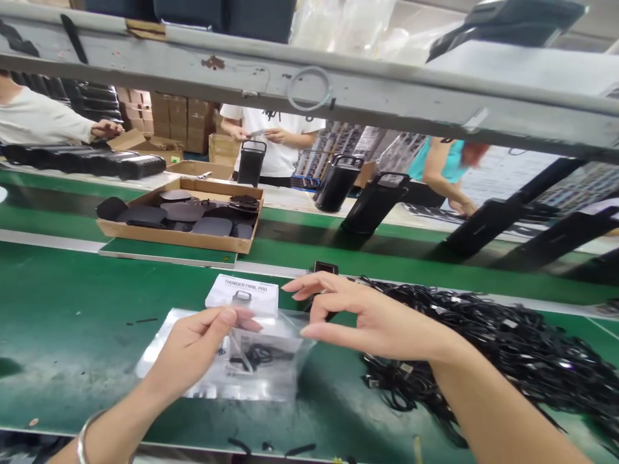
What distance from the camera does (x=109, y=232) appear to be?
1.185ft

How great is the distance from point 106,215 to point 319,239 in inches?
30.87

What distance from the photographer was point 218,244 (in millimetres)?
414

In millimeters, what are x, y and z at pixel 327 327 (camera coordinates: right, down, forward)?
(14, 105, 176)

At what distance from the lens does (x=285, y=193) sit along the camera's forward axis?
1012 millimetres

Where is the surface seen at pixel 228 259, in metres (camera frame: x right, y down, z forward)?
(-0.182, 0.082, 0.429)

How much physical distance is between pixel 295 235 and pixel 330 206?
239mm

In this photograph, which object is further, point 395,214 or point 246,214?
point 395,214

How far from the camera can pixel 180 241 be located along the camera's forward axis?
38.9 centimetres

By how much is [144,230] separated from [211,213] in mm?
166

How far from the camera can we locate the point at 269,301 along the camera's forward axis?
367 millimetres

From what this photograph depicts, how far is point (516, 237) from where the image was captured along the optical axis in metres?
1.217

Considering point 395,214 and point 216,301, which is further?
point 395,214

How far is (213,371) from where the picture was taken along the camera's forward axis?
247 mm

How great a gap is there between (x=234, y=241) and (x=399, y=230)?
0.739 m

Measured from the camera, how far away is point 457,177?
1.261m

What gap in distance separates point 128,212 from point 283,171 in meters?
0.764

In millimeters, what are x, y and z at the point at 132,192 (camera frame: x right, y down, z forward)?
(-693, -207, 663)

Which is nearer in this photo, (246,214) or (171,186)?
(246,214)

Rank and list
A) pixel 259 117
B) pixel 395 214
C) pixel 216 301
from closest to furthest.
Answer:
pixel 216 301 < pixel 259 117 < pixel 395 214

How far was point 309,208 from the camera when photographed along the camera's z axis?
2.966ft

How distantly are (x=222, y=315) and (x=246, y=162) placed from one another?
2.727 ft

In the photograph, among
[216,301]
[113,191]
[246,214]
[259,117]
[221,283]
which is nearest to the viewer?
[216,301]
